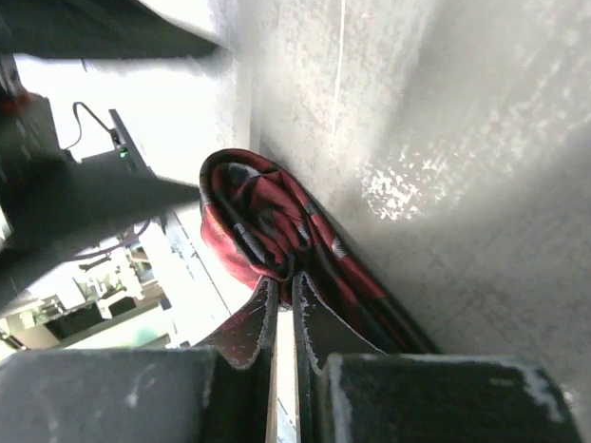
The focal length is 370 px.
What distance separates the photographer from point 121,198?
184 mm

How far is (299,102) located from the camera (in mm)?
123

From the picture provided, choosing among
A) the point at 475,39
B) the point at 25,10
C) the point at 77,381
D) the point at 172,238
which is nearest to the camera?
the point at 77,381

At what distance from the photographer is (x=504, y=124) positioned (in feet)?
0.223

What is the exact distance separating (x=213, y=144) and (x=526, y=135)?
0.177 meters

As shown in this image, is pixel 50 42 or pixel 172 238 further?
pixel 172 238

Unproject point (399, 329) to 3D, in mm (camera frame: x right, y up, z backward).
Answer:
(33, -34, -116)

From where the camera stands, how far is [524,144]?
66 mm

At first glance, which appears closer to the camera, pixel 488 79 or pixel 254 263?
pixel 488 79

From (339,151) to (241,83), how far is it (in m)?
0.065

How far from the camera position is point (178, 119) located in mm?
261

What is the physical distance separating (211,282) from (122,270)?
328.2cm

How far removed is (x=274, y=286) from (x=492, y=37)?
0.292ft

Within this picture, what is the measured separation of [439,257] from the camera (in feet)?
0.309

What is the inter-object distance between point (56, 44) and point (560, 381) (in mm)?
162

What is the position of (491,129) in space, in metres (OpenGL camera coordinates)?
(0.037, 0.017, -0.070)

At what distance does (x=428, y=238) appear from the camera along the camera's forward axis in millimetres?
95

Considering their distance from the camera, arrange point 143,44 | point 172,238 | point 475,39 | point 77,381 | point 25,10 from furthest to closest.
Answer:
1. point 172,238
2. point 143,44
3. point 25,10
4. point 475,39
5. point 77,381

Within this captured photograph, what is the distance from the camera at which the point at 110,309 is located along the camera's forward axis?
11.301 ft

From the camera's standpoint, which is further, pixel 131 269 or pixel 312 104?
pixel 131 269

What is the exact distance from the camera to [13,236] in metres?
0.153

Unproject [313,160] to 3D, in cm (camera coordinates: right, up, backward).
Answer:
(0.6, 2.1, -12.9)

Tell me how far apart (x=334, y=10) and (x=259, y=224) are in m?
0.078
